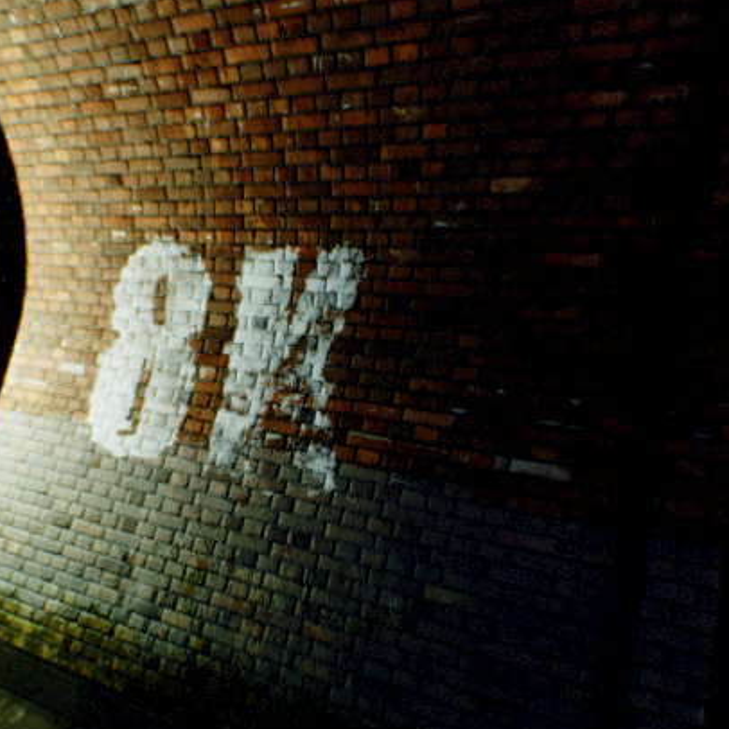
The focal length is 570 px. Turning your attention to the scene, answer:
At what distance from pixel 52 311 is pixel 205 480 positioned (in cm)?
206

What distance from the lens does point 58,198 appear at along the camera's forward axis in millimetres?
4437

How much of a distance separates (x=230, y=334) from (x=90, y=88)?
6.23 feet

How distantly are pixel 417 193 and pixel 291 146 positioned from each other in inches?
33.2

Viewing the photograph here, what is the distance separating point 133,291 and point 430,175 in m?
2.30

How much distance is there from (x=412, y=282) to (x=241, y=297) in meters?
1.18

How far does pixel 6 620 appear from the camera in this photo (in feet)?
12.1

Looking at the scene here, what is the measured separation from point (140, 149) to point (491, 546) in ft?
11.3

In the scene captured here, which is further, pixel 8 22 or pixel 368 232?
pixel 8 22

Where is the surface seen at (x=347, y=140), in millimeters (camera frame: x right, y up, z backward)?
(-111, 1264, -3485)

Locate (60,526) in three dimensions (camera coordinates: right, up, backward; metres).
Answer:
(-2.15, -1.16, -3.83)

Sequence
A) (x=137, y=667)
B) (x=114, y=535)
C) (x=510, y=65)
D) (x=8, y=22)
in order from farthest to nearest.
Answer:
(x=8, y=22), (x=114, y=535), (x=137, y=667), (x=510, y=65)

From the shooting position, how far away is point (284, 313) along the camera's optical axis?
375cm

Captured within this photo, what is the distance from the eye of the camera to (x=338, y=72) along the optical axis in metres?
3.36

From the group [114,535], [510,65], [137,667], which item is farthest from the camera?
[114,535]

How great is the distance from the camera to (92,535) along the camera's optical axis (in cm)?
372

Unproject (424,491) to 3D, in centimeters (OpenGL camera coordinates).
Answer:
(33, -72, -315)

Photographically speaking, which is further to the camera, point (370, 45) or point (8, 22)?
point (8, 22)

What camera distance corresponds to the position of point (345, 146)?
3499 mm

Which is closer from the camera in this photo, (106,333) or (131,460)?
(131,460)

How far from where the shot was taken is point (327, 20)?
325cm

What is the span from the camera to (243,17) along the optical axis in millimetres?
3389

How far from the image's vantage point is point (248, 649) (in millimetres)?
3116
